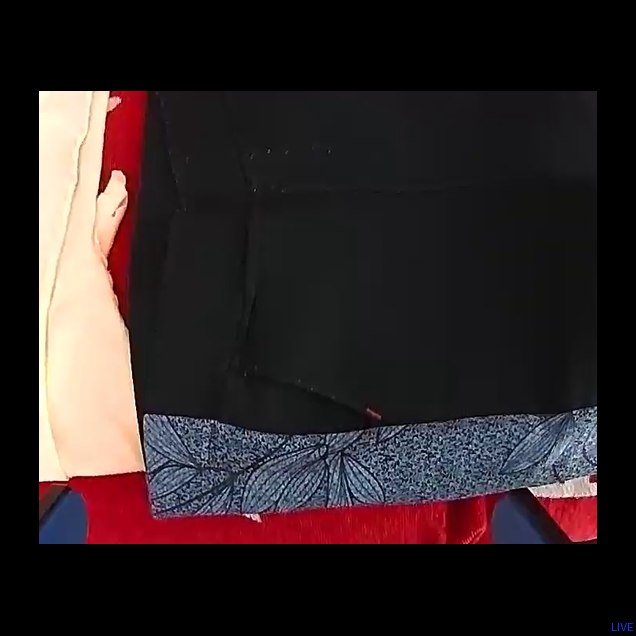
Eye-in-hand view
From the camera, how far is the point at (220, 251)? approx. 261 millimetres
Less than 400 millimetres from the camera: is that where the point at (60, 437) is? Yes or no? yes
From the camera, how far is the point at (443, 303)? approx. 254 millimetres
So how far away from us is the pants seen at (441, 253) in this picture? approx. 260 millimetres
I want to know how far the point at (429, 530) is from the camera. approx. 277 millimetres
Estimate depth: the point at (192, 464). approx. 241 millimetres
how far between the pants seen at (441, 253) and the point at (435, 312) approx. 33 millimetres
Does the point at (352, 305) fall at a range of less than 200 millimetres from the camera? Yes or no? no
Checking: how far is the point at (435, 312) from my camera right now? approx. 254 millimetres
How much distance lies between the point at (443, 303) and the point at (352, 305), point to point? approx. 48 millimetres
